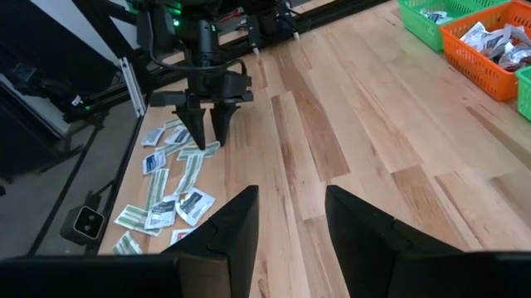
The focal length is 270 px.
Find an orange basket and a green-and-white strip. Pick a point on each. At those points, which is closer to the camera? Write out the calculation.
Orange basket: pixel (496, 81), depth ≈ 34.1 cm
Green-and-white strip: pixel (133, 215), depth ≈ 43.2 cm
Compare the depths: 34.1 < 43.2
Closer: orange basket
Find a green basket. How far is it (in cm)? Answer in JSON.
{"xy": [423, 27], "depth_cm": 47.0}
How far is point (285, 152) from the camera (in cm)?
42.4
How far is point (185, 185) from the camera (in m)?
0.446
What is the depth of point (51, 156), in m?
2.466
